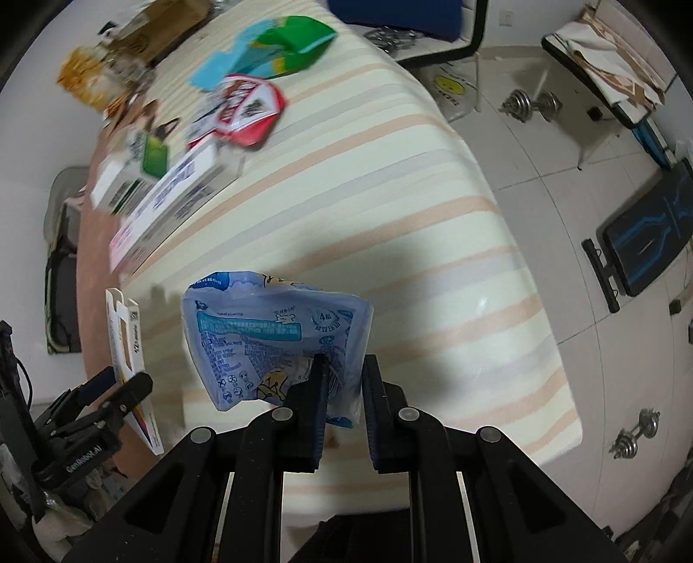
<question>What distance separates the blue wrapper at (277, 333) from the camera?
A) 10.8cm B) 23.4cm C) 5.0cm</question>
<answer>A</answer>
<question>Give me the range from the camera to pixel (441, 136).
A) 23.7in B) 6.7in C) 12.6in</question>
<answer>B</answer>
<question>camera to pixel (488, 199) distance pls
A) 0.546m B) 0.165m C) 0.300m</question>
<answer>B</answer>
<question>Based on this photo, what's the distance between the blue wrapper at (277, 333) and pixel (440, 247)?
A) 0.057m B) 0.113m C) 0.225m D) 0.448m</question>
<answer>B</answer>
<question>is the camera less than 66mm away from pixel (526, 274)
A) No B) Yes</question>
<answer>A</answer>
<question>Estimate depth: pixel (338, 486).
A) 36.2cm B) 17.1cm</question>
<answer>B</answer>
